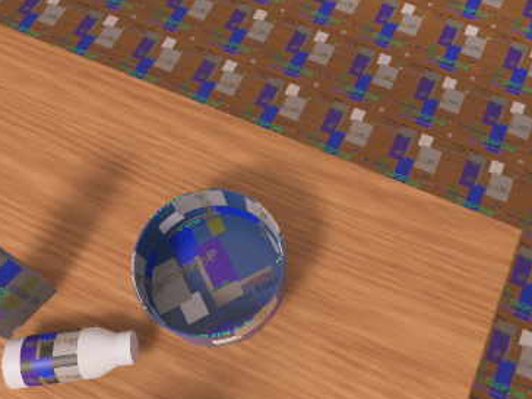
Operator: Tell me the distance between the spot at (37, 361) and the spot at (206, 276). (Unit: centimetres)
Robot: 16.6cm
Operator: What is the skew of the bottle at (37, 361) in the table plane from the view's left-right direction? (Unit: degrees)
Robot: 5°
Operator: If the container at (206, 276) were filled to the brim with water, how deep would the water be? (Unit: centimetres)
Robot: 5.9cm
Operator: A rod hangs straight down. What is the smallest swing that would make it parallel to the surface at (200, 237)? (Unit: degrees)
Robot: 90°
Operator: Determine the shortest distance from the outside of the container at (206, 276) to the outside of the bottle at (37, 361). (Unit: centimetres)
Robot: 2.3cm
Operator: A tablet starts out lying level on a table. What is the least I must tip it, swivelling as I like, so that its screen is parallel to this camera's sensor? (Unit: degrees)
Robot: 22°
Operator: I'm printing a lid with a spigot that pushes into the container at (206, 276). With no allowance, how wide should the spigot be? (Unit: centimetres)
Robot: 13.6cm
